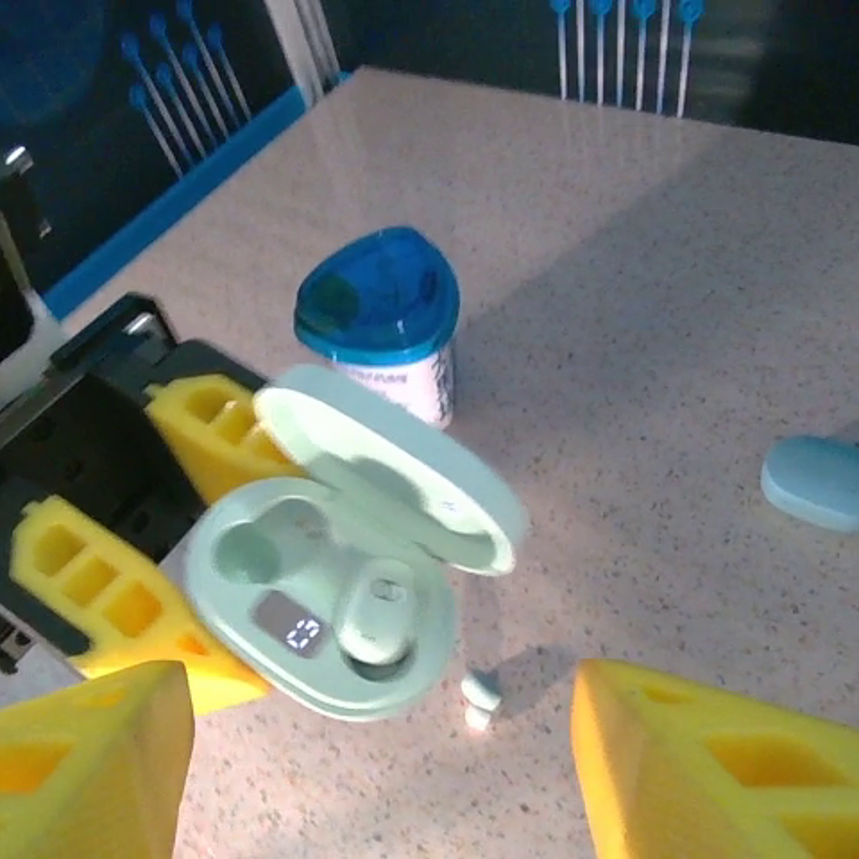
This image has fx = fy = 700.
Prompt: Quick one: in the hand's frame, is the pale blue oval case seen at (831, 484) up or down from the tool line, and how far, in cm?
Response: down 10.1 cm

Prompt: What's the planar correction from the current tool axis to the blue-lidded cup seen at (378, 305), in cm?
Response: right 0.1 cm, down 3.8 cm

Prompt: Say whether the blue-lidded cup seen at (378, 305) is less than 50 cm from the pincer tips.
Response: yes

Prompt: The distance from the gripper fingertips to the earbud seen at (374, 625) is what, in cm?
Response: 4.3 cm

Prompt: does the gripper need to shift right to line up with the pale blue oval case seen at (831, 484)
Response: yes

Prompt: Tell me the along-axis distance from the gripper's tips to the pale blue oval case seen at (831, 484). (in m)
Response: 0.230 m

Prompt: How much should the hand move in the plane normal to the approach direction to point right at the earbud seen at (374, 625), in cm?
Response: left 0.1 cm, down 2.1 cm

